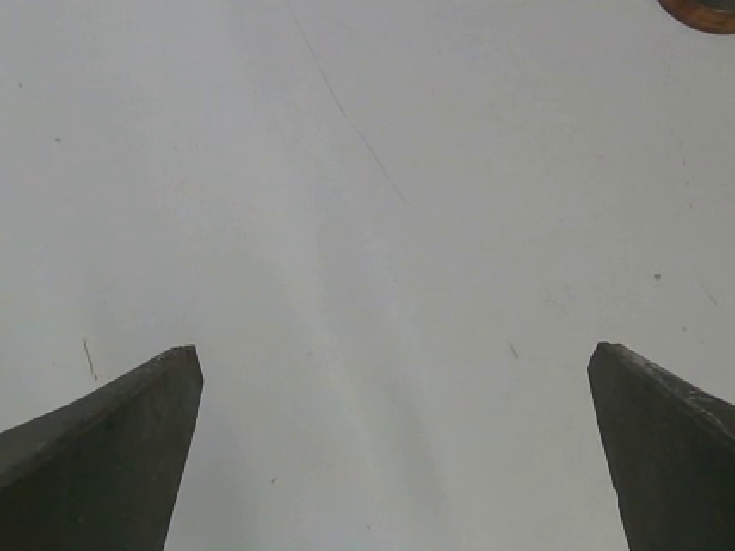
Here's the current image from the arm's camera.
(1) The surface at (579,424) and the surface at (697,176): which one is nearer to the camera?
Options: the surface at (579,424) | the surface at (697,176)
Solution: the surface at (579,424)
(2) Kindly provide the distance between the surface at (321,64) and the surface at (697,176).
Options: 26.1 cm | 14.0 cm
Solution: 26.1 cm
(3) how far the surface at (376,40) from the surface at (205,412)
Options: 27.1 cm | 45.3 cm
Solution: 27.1 cm
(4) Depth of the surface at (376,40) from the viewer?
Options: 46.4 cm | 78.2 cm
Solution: 46.4 cm
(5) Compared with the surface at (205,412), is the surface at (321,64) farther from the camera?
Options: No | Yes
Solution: Yes
